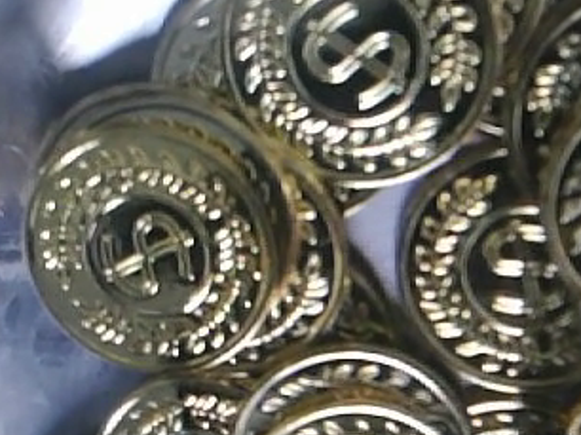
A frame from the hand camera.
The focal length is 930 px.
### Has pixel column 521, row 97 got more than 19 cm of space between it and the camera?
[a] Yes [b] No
[b]

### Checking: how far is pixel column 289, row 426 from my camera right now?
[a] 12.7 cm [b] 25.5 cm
[a]

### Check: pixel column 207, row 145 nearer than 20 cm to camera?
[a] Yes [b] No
[a]

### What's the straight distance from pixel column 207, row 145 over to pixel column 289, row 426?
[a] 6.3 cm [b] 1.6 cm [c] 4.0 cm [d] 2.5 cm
[c]

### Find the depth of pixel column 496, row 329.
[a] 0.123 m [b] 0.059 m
[a]

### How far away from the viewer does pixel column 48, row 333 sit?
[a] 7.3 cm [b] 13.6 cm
[b]

